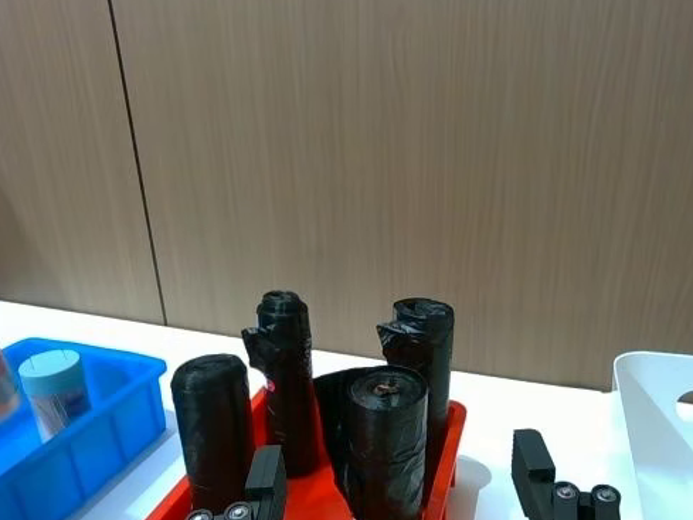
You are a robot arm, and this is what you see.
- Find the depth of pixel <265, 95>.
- 0.623 metres
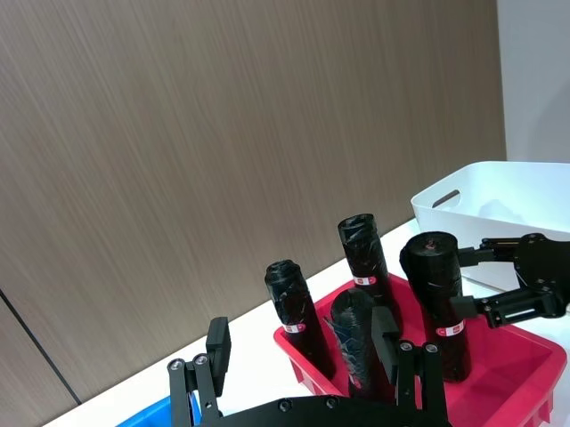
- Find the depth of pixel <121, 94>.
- 0.470 metres
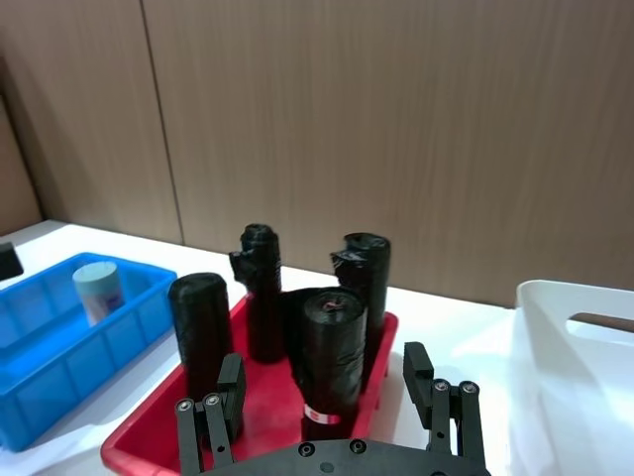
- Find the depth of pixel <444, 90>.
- 0.474 metres
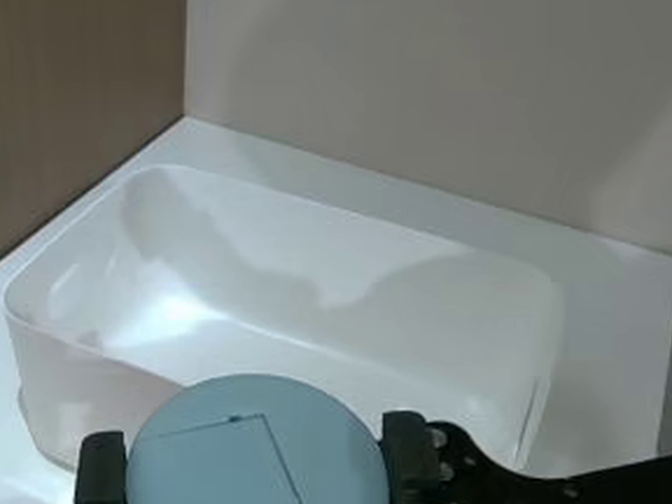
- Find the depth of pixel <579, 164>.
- 0.828 metres
